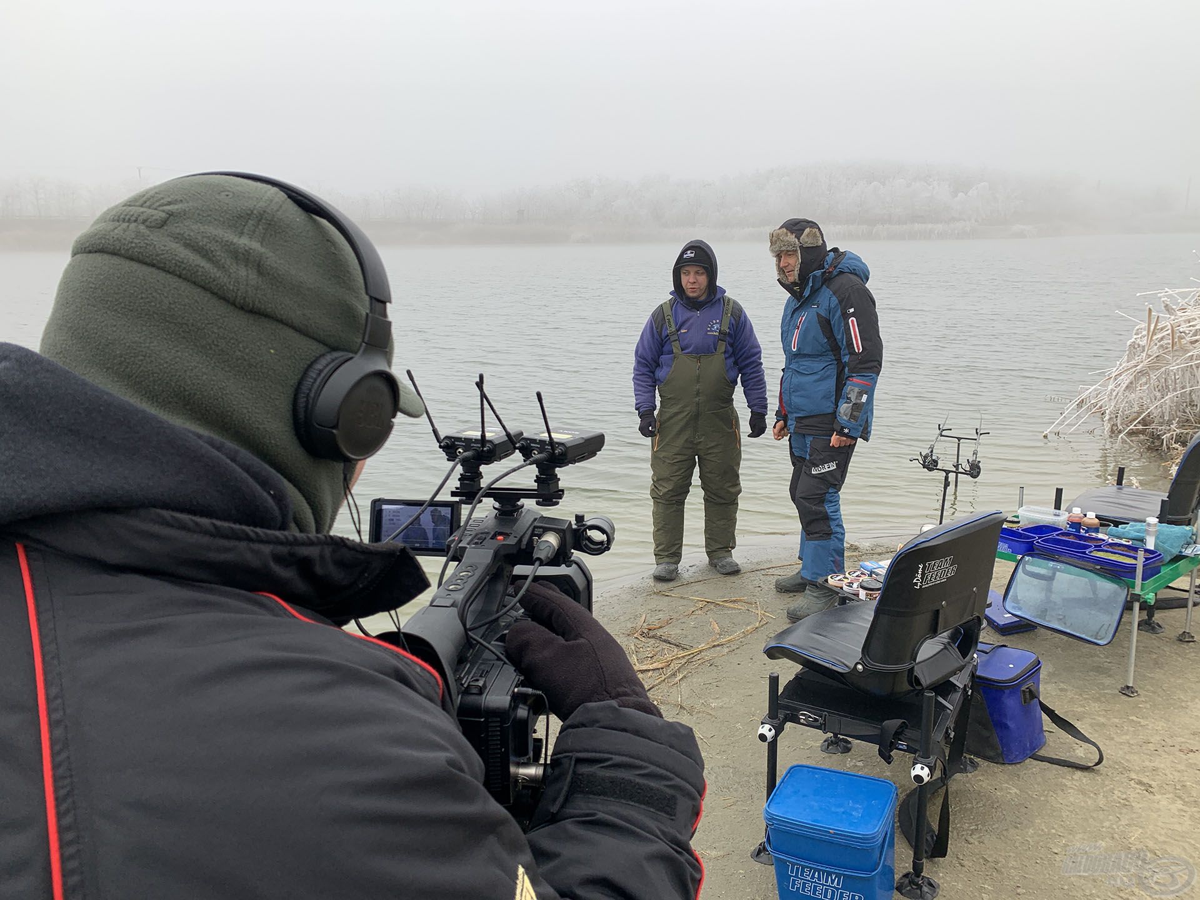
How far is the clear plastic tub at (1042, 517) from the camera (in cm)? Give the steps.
Edge pixels: (1017, 514), (1066, 517)
Physical size ≈ 24.7 cm
Size in the image = sqrt((1066 - 1017)^2 + (517 - 514)^2) = 49 px
Focal length ≈ 860 px
Depth = focal length * physical size / size in the image = 860 * 24.7 / 49 = 433.5 cm
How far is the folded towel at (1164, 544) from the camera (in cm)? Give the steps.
Edge pixels: (1106, 532), (1192, 541)
Physical size ≈ 38.0 cm
Size in the image = sqrt((1192 - 1106)^2 + (541 - 532)^2) = 86 px
Depth = focal length * physical size / size in the image = 860 * 38.0 / 86 = 380.0 cm
